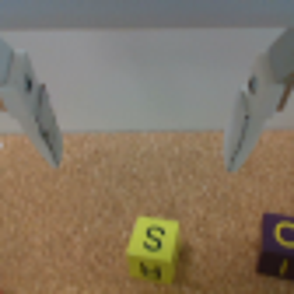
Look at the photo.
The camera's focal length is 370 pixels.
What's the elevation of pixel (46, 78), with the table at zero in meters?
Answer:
About 0.06 m
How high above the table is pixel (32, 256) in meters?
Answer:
About 0.00 m
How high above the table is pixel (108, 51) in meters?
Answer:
About 0.09 m
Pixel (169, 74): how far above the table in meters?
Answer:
About 0.06 m
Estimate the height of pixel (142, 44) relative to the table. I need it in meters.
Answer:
About 0.09 m
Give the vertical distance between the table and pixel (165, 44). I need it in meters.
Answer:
About 0.09 m
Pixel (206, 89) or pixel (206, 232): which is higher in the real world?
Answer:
Pixel (206, 89)
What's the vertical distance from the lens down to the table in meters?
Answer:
About 0.27 m
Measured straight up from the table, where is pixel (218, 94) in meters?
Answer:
About 0.04 m
